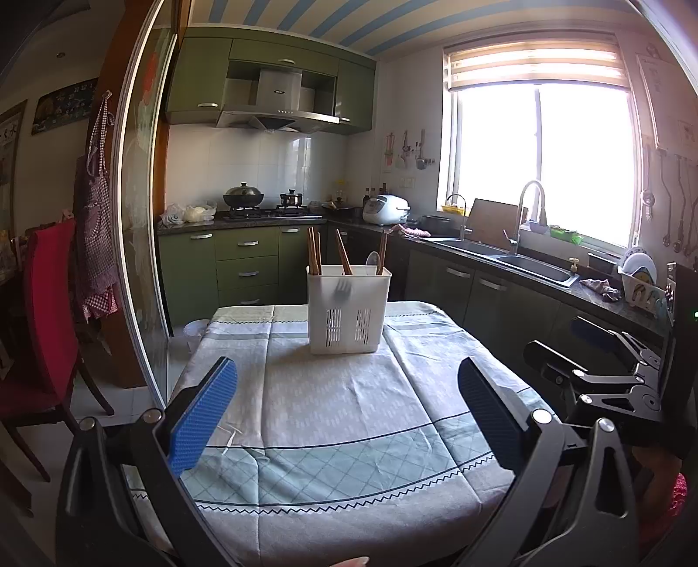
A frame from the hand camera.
Where in the image do you see the white slotted utensil holder, and how far from the camera (in cm)?
Answer: <348, 308>, 46.2 centimeters
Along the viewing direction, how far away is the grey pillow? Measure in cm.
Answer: I can't answer that: there isn't a grey pillow in the photo.
